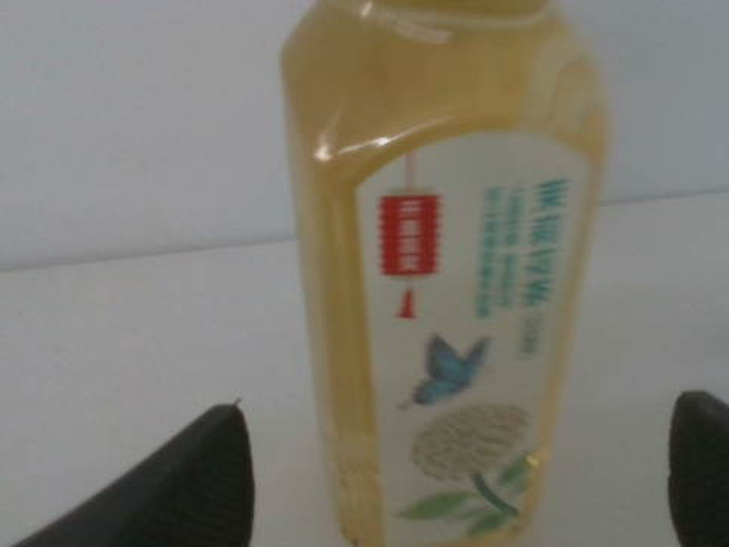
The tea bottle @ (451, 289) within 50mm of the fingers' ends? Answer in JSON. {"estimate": true}
